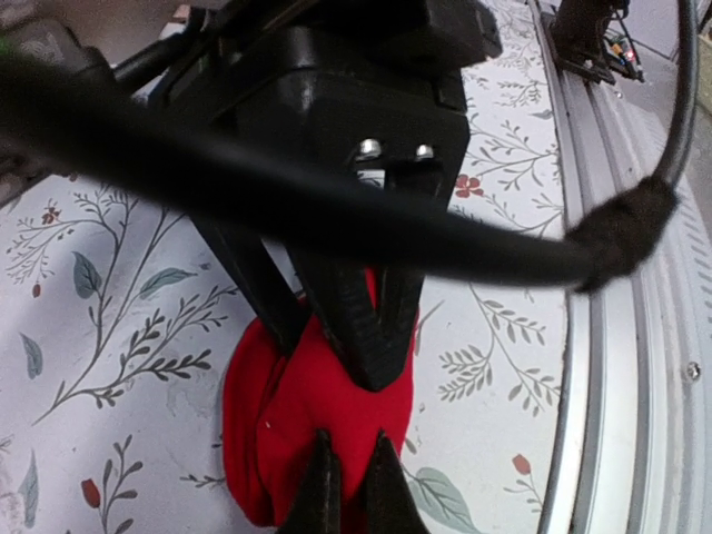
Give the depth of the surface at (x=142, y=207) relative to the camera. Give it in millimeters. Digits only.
170
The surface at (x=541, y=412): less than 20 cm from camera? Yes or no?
Yes.
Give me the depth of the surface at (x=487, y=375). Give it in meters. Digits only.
0.13
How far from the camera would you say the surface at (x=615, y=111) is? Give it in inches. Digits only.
10
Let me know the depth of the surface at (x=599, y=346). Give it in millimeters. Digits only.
141
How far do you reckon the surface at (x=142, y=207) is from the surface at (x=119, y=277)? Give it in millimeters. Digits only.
42
